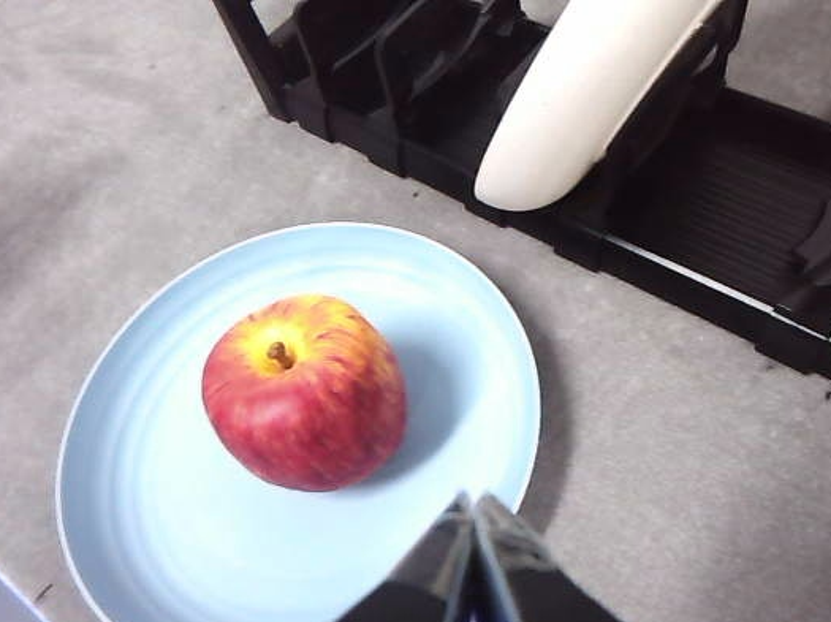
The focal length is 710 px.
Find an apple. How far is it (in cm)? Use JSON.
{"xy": [306, 391], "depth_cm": 24.3}
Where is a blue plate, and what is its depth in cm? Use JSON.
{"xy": [162, 523], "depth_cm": 29.6}
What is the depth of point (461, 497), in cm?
13.4
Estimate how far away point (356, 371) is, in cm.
25.0
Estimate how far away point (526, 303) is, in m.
0.331
